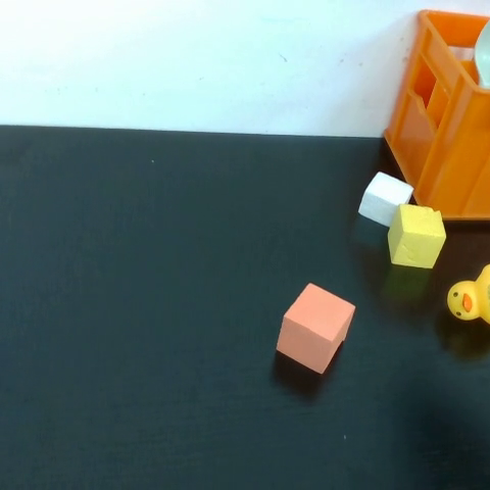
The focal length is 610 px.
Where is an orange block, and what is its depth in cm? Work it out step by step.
Pixel: (316, 322)
Opposite edges: (296, 360), (331, 294)
Span in pixels = sqrt((331 - 296)^2 + (360 - 294)^2) = 75 px
True span ≈ 5.1 cm
Depth = focal length * true span / span in pixels = 610 * 5.1 / 75 = 41.5 cm
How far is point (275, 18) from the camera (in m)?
0.552
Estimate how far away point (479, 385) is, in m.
0.447
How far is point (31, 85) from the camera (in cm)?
53.7
